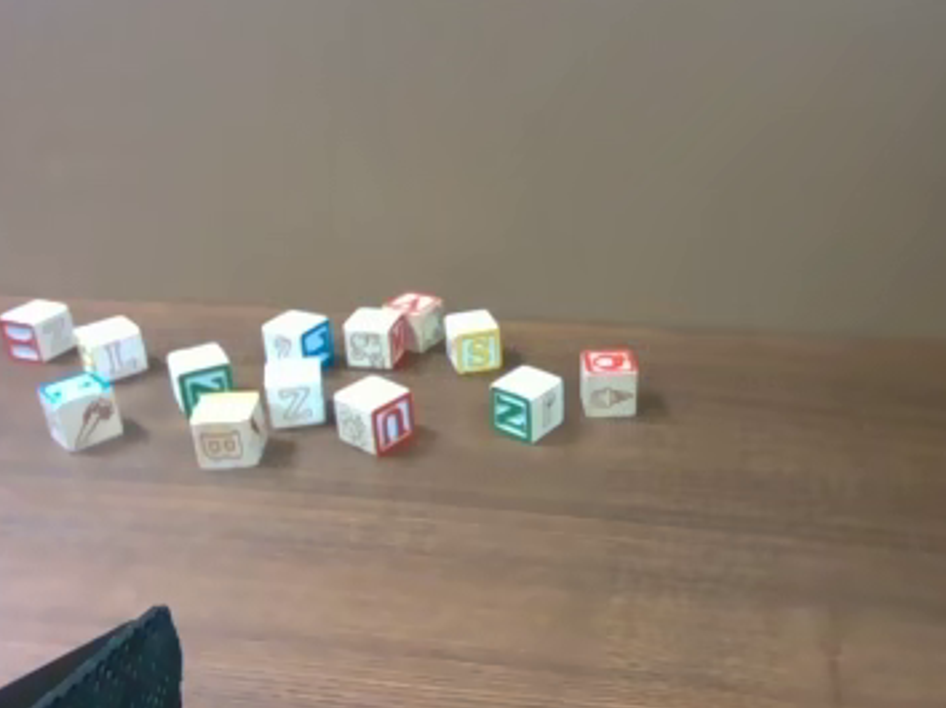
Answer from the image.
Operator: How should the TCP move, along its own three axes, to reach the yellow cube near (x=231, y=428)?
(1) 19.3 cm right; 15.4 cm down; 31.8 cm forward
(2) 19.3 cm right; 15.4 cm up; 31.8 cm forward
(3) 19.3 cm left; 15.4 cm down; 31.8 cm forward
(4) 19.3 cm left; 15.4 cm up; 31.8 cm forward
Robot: (3) 19.3 cm left; 15.4 cm down; 31.8 cm forward
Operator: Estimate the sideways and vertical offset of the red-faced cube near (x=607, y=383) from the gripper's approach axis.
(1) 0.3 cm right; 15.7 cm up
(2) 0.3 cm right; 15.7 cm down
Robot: (2) 0.3 cm right; 15.7 cm down
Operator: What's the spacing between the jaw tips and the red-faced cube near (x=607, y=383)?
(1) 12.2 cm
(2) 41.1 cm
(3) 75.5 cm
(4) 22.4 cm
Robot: (2) 41.1 cm
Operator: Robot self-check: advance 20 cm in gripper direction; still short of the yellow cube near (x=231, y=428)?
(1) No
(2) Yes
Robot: (2) Yes
